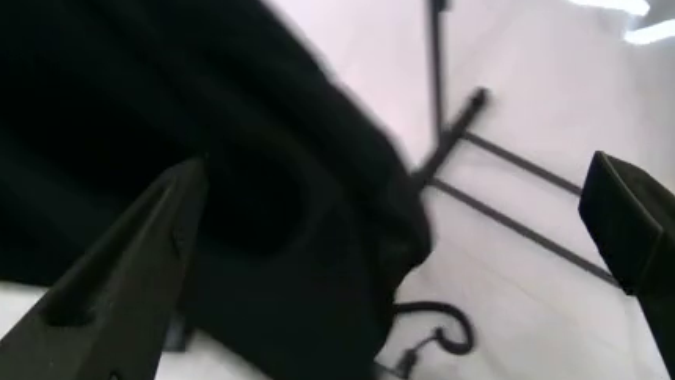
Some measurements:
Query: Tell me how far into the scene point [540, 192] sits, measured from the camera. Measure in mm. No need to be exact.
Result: Roughly 1109 millimetres.
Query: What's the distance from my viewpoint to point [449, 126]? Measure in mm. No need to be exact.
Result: 1213 millimetres from the camera.
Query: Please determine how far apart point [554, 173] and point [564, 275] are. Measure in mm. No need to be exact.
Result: It's about 231 millimetres.
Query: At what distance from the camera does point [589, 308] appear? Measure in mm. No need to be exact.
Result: 994 millimetres or so.
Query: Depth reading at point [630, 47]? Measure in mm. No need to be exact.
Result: 1178 millimetres or so.
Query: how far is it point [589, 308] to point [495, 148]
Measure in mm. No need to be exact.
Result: Just about 401 millimetres.
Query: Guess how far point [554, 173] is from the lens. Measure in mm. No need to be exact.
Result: I'd estimate 1116 millimetres.
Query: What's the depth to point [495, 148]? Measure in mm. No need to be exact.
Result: Roughly 1171 millimetres from the viewpoint.
